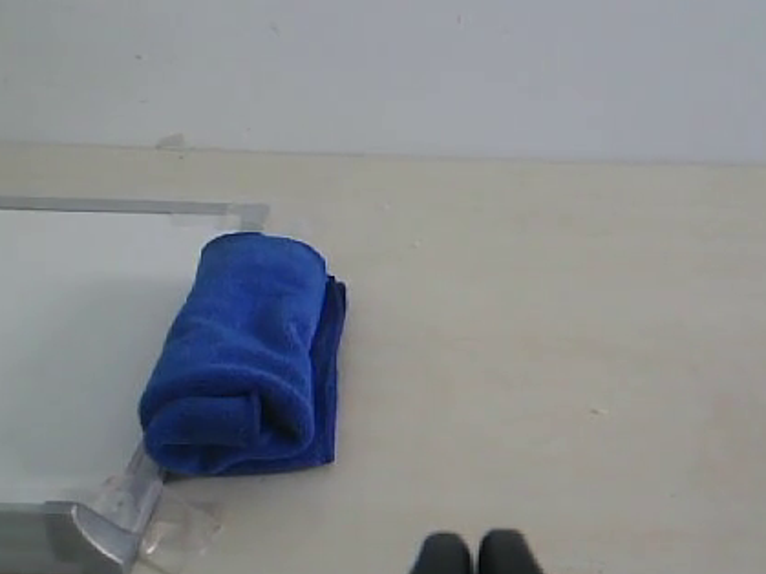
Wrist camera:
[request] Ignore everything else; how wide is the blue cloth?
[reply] 7.9 cm
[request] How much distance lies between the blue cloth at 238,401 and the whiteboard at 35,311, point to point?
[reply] 18.4 cm
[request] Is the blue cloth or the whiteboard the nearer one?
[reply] The blue cloth
